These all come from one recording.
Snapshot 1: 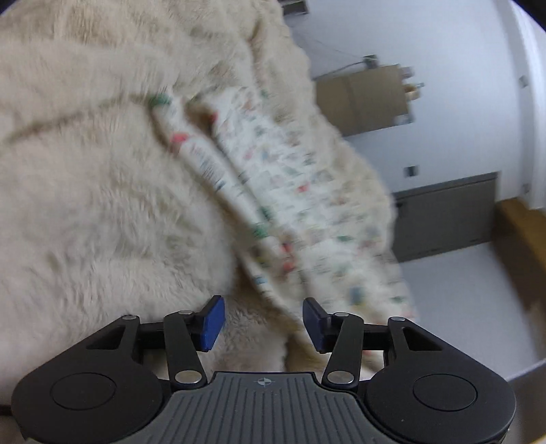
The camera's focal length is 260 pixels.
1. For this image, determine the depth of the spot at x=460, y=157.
About 162 centimeters
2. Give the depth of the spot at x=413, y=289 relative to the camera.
About 212 centimeters
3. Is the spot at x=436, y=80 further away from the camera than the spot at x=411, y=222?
No
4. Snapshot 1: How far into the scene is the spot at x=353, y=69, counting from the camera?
About 145 centimeters
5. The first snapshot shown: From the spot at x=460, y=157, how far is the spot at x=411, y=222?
About 78 centimeters
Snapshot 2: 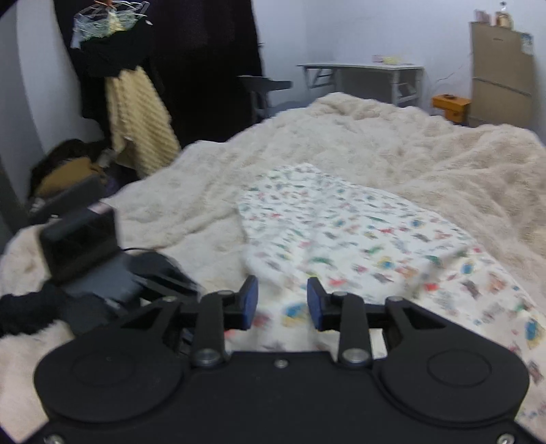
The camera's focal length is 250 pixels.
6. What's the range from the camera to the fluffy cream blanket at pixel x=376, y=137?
About 82 centimeters
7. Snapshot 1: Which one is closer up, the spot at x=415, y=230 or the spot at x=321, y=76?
The spot at x=321, y=76
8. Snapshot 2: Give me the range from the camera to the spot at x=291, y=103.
About 205 centimeters
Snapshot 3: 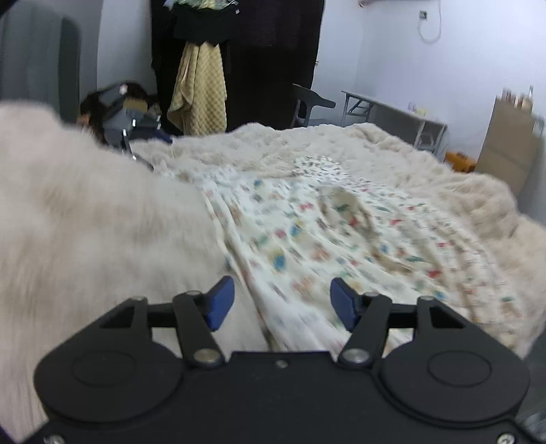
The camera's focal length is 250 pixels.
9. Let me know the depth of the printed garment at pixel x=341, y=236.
About 36 centimeters
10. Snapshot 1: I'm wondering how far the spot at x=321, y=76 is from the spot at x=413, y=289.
About 200 centimeters
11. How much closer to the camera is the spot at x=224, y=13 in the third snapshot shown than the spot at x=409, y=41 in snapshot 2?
24 centimeters
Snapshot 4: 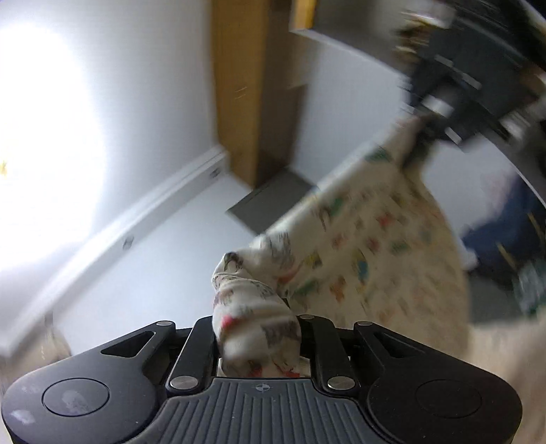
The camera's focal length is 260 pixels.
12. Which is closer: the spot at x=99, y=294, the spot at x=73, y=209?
The spot at x=73, y=209
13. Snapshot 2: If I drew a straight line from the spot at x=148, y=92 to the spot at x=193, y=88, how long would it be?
About 61 centimeters
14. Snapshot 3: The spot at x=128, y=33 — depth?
About 126 centimeters
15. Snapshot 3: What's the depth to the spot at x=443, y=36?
About 140 centimeters
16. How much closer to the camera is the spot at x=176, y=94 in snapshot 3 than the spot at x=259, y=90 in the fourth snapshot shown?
26 centimeters
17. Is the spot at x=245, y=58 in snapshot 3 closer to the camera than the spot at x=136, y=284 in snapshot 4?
Yes
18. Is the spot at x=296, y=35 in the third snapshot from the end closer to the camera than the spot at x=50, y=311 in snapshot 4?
No
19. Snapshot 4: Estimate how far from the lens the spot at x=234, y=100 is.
About 183 centimeters
